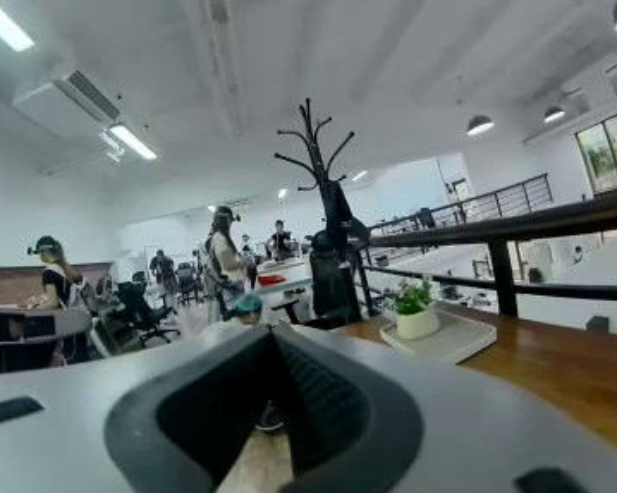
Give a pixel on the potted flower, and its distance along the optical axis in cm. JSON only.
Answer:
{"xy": [415, 308], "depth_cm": 79.5}

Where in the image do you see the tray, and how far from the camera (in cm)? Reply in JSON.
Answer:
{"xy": [458, 339], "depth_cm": 68.5}

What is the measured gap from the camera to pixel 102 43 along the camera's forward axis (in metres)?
1.600

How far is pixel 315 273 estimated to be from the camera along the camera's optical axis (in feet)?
7.181

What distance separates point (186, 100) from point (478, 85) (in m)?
5.524

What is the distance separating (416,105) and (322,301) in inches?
178.01

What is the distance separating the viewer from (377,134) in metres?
4.594

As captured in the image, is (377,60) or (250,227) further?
(250,227)

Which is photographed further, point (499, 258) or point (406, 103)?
point (406, 103)

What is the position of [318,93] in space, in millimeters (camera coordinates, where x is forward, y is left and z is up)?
(4082, -244, 2666)

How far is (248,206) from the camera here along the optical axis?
491.8cm

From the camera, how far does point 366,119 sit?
4504mm

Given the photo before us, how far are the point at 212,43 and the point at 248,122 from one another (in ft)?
7.249

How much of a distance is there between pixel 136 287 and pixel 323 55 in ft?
14.616

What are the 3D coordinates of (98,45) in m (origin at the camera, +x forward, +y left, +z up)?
(1.593, 2.077, 1.968)

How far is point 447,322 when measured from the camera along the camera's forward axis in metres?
0.803

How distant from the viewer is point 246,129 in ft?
14.804

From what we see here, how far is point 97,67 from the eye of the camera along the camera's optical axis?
6.045 feet

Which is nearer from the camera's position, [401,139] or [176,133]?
[176,133]
